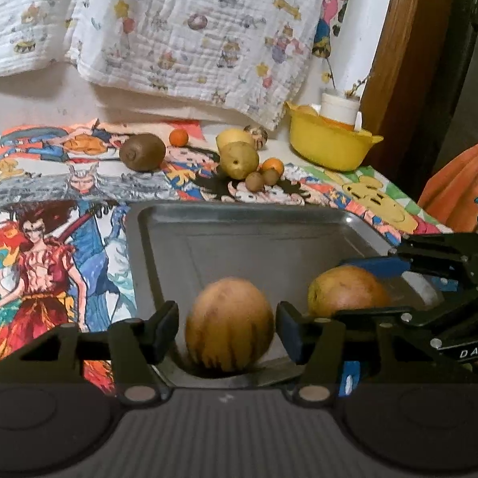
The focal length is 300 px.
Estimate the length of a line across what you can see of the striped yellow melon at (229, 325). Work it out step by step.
Real size ≈ 5.2 cm
Endpoints: (220, 370), (240, 278)
Size in pixels = sqrt((240 - 220)^2 + (370 - 278)^2) = 94 px
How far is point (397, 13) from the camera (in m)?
0.474
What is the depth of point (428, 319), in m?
0.139
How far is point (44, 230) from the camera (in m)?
0.219
